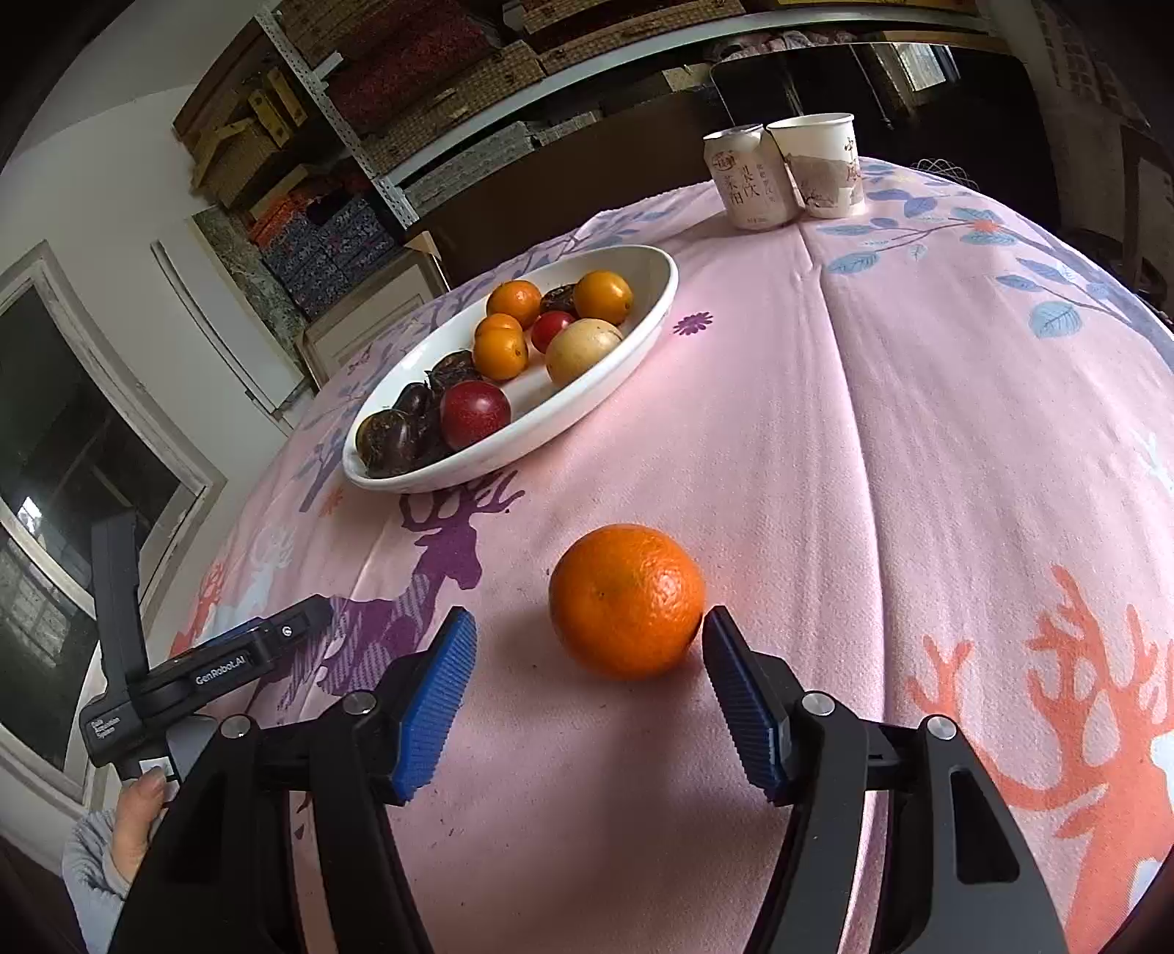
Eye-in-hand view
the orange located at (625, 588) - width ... 4.2 cm
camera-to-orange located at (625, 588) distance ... 11.1 cm
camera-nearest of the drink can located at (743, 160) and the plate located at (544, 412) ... the plate
